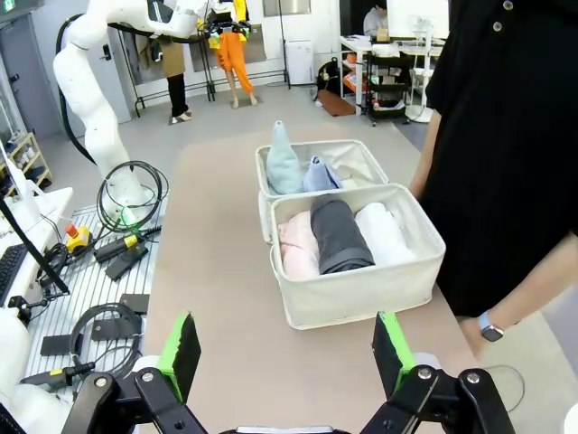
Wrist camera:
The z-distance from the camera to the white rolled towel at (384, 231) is 63.0 centimetres.
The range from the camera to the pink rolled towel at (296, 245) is 62.0 centimetres.
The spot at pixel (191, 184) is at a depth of 95.9 centimetres.
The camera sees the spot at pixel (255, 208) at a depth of 84.6 centimetres.
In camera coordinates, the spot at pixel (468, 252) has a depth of 55.4 centimetres.
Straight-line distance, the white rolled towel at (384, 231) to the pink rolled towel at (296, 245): 17.6 centimetres.
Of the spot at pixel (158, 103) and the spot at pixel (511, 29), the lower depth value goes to the spot at pixel (511, 29).
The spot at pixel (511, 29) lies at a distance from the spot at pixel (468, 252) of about 40.2 centimetres.
